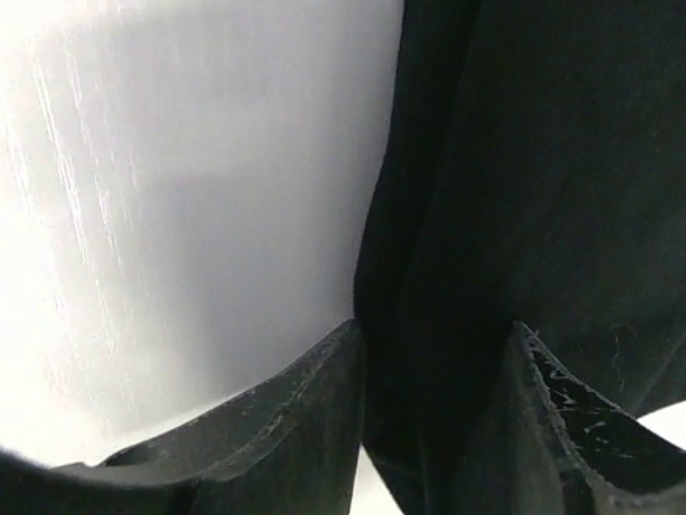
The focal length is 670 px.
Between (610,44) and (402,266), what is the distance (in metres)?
0.061

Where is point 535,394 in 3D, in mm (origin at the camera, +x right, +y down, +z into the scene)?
(28, 20, 95)

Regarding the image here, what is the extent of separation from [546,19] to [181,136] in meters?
0.068

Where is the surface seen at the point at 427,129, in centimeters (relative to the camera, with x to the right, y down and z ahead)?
(1.6, -2.4, 12.5)

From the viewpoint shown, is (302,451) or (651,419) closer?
(302,451)

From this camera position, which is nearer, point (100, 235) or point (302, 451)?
point (302, 451)

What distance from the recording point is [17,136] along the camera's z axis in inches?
4.08

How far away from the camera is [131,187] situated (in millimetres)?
114

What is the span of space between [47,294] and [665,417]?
19.9cm

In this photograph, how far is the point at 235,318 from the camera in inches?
5.30

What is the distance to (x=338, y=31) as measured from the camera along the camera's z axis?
112 mm

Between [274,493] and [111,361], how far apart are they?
2.50 inches

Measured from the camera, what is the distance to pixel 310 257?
0.134 metres

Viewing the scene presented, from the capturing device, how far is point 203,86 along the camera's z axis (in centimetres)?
11.0

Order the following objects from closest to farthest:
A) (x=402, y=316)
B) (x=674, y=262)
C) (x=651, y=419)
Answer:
(x=402, y=316)
(x=674, y=262)
(x=651, y=419)

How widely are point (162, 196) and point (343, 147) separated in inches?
1.25

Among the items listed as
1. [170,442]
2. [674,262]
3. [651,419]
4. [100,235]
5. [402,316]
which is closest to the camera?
[170,442]

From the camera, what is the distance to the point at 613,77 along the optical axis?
13.1 centimetres

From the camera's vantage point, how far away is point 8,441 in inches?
5.06

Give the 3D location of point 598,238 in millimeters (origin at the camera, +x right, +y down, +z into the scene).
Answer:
(59, -4, 149)

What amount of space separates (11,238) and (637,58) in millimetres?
118

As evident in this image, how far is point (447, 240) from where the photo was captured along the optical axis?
136mm
